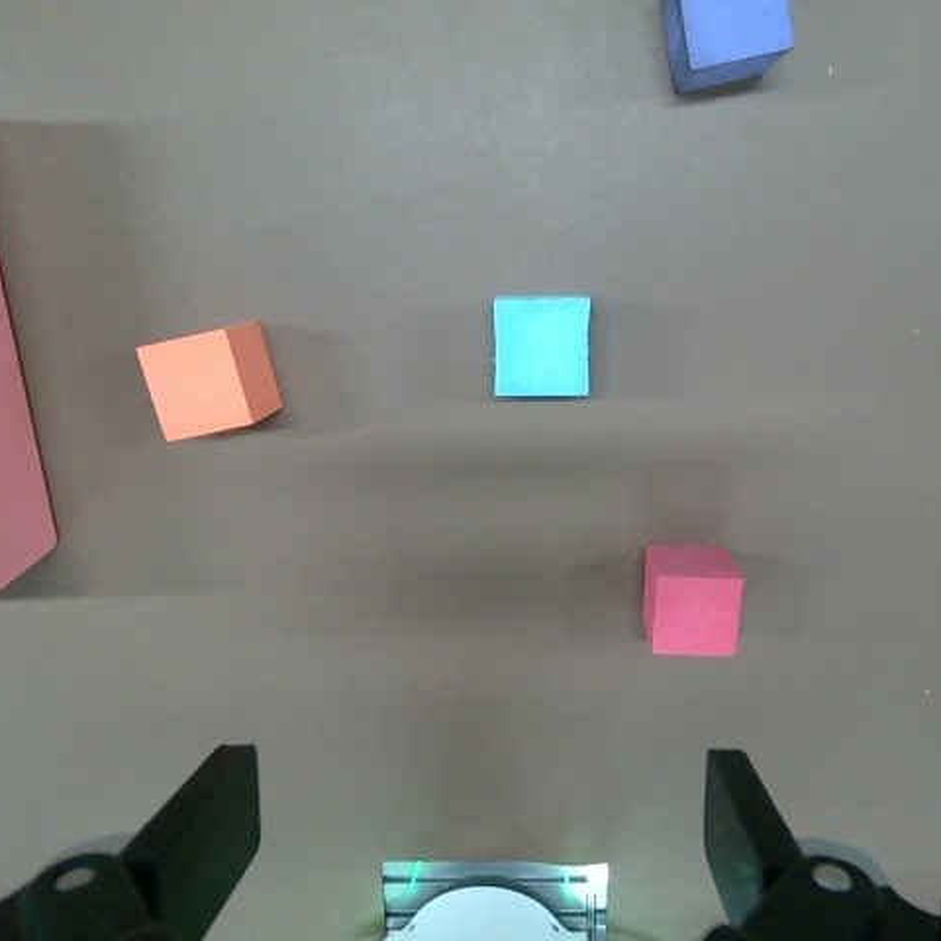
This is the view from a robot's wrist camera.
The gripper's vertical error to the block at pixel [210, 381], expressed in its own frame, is 96mm up.
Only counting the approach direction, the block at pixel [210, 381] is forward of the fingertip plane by 319mm.
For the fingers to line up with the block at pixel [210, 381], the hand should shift 192mm to the left.
